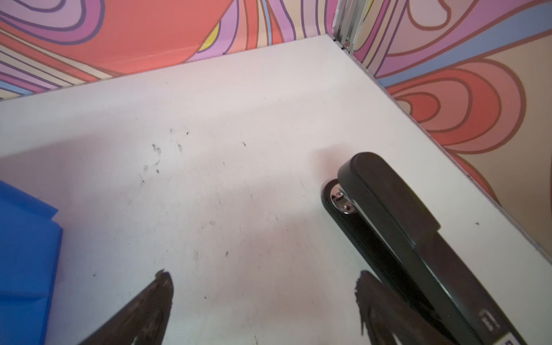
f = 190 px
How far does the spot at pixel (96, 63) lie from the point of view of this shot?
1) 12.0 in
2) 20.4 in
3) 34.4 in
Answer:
1)
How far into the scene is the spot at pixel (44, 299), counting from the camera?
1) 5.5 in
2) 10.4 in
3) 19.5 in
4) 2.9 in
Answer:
1)
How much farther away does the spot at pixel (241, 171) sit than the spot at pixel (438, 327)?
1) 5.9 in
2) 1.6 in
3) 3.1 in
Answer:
3)
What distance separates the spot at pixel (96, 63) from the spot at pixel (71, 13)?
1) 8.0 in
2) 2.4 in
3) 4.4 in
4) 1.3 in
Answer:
2)
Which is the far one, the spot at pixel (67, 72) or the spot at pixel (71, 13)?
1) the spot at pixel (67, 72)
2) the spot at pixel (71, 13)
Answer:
1)
